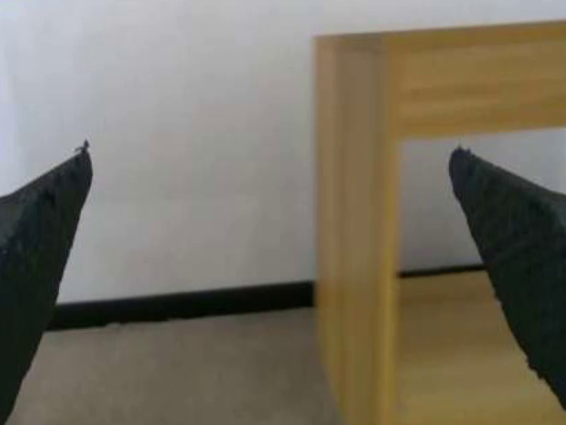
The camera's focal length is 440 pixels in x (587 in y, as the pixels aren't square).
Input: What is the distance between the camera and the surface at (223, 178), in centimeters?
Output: approximately 100.5 centimeters
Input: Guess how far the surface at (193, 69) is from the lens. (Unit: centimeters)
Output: approximately 94.7 centimeters
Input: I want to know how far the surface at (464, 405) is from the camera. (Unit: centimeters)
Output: approximately 68.5 centimeters
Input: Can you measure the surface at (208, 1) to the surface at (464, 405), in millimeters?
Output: approximately 728 millimeters
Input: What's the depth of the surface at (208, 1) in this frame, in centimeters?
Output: approximately 91.5 centimeters
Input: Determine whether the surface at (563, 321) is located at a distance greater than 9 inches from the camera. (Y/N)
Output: N
